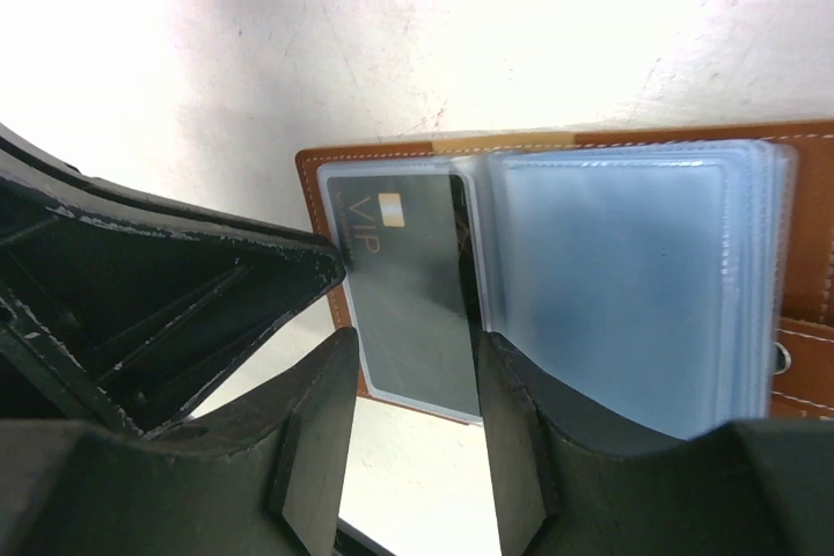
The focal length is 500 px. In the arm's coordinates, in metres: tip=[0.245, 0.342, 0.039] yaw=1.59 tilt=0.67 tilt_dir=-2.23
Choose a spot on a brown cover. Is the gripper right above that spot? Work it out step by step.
Brown cover: at (831, 141)
Spot straight below the gripper: (445, 313)
Gap right in the picture ≈ 0.084 m
Gap up in the picture ≈ 0.062 m
Picture right, in the arm's axes = (cos(yaw), sin(yaw)) = (cos(1.59), sin(1.59)) = (-0.019, 1.000)
Picture up, in the arm's axes = (-sin(yaw), cos(yaw)) = (-1.000, -0.019)
Move = gap right × picture right + gap up × picture up = 0.084 × (-0.019, 1.000) + 0.062 × (-1.000, -0.019) = (-0.064, 0.083) m
Goal = tip + move = (0.245, 0.342) + (-0.064, 0.083) = (0.181, 0.425) m
Distance to move = √((-0.064)² + 0.083²) = 0.105 m
Lined up (within 0.02 m)? 0.105 ≥ 0.02, so no
